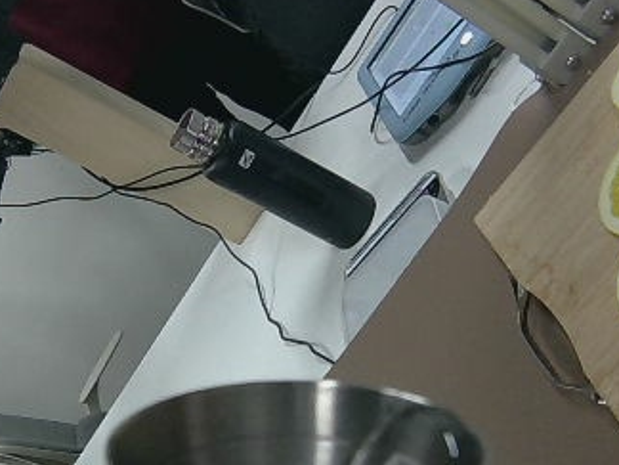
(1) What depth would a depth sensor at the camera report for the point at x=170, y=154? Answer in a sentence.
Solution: Its depth is about 47.5 inches.
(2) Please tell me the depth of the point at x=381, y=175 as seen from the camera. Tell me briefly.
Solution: Estimated at 39.6 inches.
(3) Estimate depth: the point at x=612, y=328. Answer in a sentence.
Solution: Its depth is about 17.0 inches.
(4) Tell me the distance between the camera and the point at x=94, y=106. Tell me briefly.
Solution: Estimated at 45.7 inches.
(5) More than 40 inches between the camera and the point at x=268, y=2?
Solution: yes
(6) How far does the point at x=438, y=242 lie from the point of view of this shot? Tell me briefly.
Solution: Close to 24.7 inches.
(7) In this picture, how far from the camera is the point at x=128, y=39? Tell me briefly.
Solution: Around 67.4 inches.
